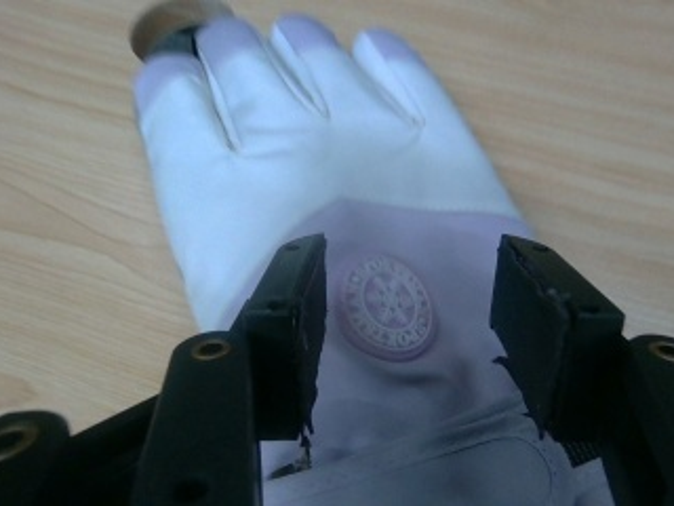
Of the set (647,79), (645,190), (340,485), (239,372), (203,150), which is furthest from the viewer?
(647,79)

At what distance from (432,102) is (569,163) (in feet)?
0.21

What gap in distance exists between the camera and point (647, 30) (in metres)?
0.20

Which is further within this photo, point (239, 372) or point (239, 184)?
point (239, 184)

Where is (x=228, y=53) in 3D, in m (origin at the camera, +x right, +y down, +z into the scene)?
(-0.039, -0.072, 0.167)

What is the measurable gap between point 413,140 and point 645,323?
0.328 feet

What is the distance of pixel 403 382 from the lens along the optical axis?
102 millimetres

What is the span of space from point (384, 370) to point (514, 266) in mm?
37

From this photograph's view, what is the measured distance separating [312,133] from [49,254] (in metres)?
0.11

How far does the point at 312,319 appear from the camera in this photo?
0.08 meters

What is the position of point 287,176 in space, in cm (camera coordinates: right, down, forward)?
(-1.3, -2.1, 12.6)

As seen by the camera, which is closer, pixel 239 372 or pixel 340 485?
pixel 239 372

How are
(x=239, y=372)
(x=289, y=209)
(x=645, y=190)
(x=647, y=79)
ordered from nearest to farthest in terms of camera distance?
(x=239, y=372) < (x=289, y=209) < (x=645, y=190) < (x=647, y=79)

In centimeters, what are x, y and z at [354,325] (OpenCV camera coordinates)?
(0.4, 1.7, 10.9)

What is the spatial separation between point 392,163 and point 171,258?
0.297ft

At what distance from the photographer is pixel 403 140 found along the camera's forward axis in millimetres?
139

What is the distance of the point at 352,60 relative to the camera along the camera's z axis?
0.557 feet

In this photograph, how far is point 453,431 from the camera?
0.321ft

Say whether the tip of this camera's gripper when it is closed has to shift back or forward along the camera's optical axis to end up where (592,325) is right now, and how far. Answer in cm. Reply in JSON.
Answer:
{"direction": "back", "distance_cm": 4.5}

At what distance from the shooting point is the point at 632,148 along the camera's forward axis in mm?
176

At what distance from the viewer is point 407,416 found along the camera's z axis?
99 mm

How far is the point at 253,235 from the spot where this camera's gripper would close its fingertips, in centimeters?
3.9

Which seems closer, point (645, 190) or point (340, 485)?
point (340, 485)

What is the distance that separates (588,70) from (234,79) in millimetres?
151

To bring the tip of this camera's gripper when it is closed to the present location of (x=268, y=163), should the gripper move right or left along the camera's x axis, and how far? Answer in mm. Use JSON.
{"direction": "left", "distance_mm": 35}

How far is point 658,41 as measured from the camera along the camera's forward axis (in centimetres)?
19.8

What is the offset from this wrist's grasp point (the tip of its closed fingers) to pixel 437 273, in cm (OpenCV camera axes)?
(1.1, -0.1, 1.0)
